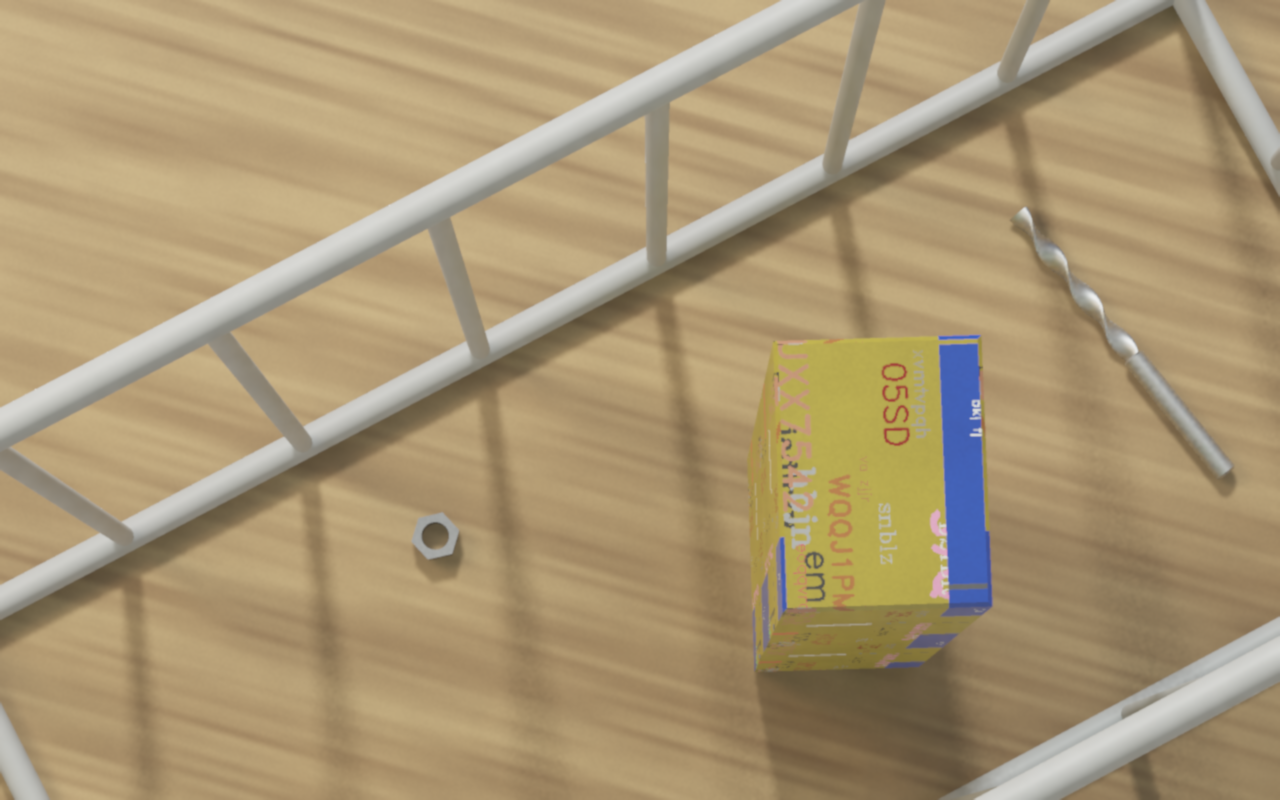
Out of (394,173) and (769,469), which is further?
(394,173)

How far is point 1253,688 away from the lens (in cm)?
69.2

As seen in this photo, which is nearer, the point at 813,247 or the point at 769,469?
the point at 769,469

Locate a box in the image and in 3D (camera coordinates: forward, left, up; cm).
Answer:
[868,502], at (70.1, -4.0, -1.8)

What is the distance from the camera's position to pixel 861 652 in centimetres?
83.0

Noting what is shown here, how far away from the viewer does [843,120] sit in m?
0.838

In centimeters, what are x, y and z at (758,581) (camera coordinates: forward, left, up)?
(84.0, -2.5, -3.8)

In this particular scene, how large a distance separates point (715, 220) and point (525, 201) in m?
0.045

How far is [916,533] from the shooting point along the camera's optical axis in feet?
2.297

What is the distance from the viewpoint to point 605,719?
2.934ft

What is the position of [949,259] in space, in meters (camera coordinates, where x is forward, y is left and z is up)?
(0.907, -0.071, 0.032)

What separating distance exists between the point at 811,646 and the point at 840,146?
12.4 centimetres

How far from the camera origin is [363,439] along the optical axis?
0.902 metres

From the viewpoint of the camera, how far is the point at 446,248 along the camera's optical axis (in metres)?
0.741

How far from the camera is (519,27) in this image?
914mm

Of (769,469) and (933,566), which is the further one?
(769,469)

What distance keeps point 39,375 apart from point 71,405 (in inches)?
8.21

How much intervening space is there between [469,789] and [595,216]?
0.134 meters
